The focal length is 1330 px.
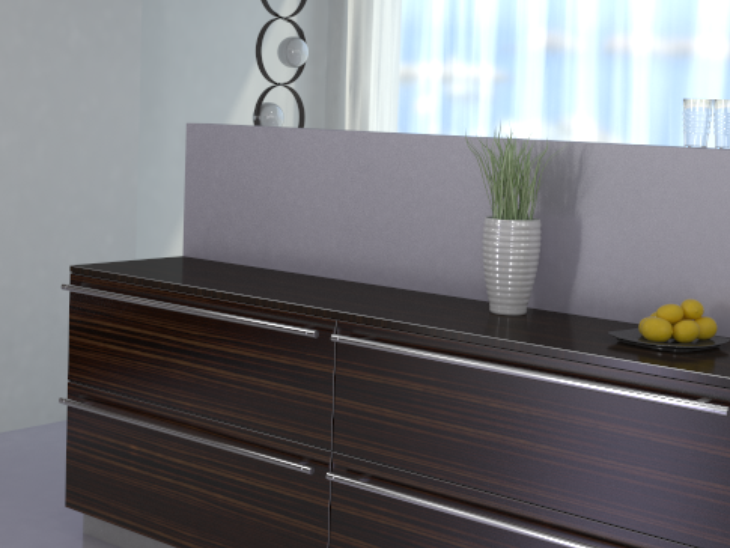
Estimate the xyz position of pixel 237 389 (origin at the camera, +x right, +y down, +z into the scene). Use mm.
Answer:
(-351, 314, 3661)

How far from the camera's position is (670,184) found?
3.31 meters

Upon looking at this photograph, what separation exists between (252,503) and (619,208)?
1.26 m

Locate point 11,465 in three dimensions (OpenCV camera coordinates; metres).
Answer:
(-1.31, 0.71, 4.95)

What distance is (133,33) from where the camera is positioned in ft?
18.7

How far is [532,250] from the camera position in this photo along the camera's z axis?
341cm

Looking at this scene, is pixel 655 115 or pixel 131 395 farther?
pixel 655 115

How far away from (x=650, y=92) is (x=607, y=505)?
12.9ft

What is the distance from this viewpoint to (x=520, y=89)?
7066mm

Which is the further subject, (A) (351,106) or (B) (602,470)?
(A) (351,106)

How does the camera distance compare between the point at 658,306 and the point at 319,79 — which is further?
the point at 319,79

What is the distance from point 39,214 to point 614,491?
321 centimetres

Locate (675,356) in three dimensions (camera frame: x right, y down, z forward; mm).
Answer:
(674, 177, 2962)

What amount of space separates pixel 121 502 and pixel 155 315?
1.96ft

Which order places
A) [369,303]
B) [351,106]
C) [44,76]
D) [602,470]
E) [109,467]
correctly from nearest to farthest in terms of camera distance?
[602,470], [369,303], [109,467], [44,76], [351,106]

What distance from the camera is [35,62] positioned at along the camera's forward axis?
5337 millimetres

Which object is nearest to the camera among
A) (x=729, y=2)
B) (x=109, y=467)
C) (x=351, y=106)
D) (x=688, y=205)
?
(x=688, y=205)

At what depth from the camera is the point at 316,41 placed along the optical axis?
25.9 ft

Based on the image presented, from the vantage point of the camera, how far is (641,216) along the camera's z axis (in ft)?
11.0

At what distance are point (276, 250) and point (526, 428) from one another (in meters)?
1.35

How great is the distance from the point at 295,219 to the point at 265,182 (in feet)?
0.55

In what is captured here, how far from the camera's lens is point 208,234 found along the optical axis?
4374mm

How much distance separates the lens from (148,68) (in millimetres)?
6915
